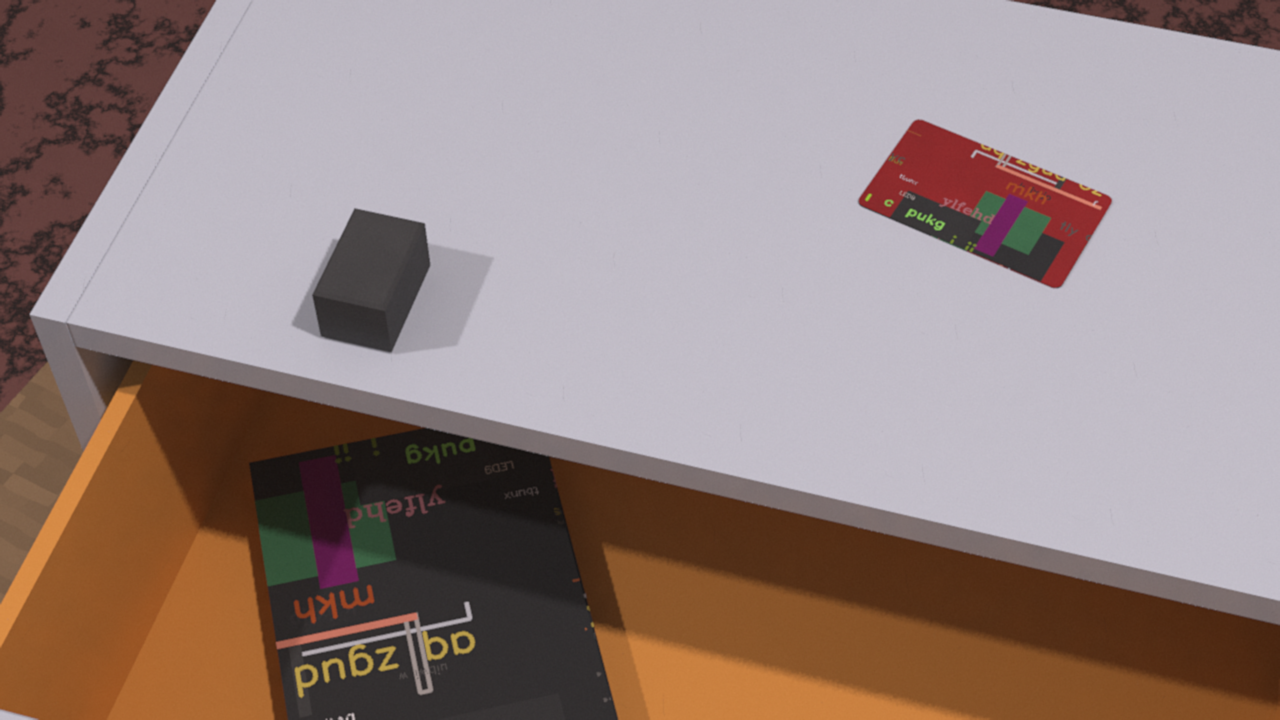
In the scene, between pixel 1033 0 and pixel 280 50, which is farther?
pixel 1033 0

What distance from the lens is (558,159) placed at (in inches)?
31.17

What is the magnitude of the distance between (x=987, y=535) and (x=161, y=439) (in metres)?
0.339

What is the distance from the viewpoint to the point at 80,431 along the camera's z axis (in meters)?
0.802

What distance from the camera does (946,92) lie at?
2.671 feet

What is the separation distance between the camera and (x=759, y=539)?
0.870 metres

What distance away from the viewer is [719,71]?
2.696 feet

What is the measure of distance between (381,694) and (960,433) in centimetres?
26.2

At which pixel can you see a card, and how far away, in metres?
(986, 203), 0.776 metres

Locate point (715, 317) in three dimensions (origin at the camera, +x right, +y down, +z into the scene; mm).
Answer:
(28, -16, 743)

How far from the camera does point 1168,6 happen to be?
2.594 metres

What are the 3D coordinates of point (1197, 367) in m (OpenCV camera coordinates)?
(0.204, 0.003, 0.728)

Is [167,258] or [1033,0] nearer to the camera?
[167,258]

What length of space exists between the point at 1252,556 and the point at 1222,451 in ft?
0.143

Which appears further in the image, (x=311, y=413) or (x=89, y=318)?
(x=311, y=413)

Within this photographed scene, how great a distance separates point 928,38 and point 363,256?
0.265m

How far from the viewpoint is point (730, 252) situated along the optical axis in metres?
0.762

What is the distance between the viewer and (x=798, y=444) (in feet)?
2.322
